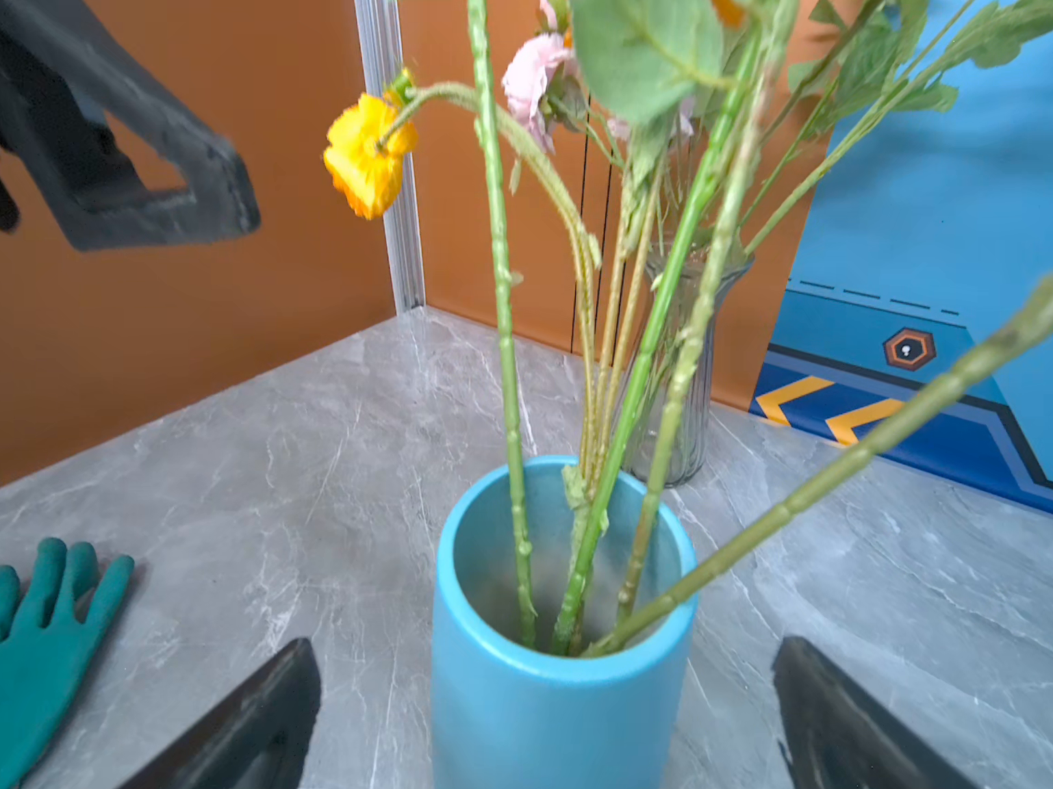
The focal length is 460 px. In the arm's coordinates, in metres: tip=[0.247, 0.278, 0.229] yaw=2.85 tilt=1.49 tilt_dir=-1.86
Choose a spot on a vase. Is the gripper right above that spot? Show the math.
Vase: pixel (550, 728)
Where the gripper would land: (539, 688)
Error right in the image ≈ 0.003 m
Error up in the image ≈ -0.002 m
Image right, in the arm's axes = (cos(yaw), sin(yaw)) = (cos(2.85), sin(2.85)) = (-0.958, 0.287)
Image up, in the arm's axes = (-sin(yaw), cos(yaw)) = (-0.287, -0.958)
Move = error right * image right + error up * image up = 0.003 * (-0.958, 0.287) + (-0.002) * (-0.287, -0.958) = (-0.002, 0.003) m
Goal = tip + move = (0.247, 0.278) + (-0.002, 0.003) = (0.245, 0.281) m
Distance to move = sqrt((-0.002)^2 + 0.003^2) = 0.004 m
Lined up (within 0.02 m)? 0.004 < 0.02, so yes
